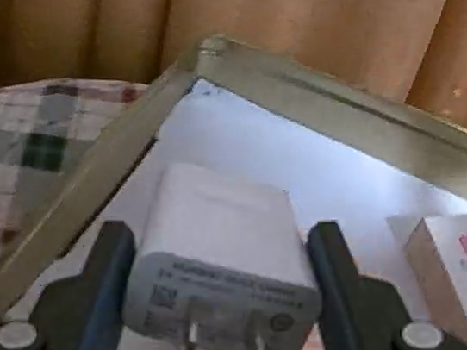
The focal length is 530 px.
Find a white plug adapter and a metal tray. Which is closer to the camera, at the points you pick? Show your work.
White plug adapter: at (222, 278), depth ~ 9.8 cm
Metal tray: at (423, 146), depth ~ 28.2 cm
Depths: 9.8 < 28.2
Closer: white plug adapter
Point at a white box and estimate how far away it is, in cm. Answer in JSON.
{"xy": [466, 278], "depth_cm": 21.1}
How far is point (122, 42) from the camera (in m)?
0.37
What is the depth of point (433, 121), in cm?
27.3
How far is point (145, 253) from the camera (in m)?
0.10
